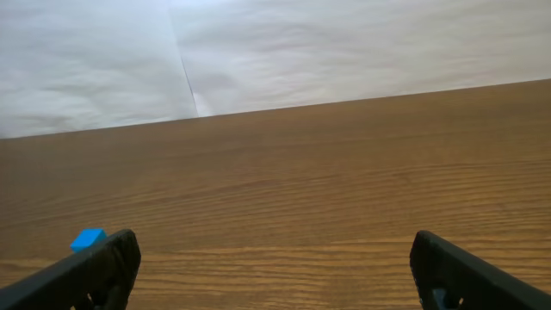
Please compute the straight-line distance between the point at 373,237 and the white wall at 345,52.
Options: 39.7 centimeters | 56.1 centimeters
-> 39.7 centimeters
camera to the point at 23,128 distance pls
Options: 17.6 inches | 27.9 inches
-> 27.9 inches
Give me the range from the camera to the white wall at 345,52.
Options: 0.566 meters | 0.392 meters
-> 0.566 meters
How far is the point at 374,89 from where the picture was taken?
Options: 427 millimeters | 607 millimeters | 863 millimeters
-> 607 millimeters
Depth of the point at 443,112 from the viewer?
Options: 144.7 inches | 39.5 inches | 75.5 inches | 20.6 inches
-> 20.6 inches
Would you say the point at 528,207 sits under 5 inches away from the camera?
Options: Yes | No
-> No
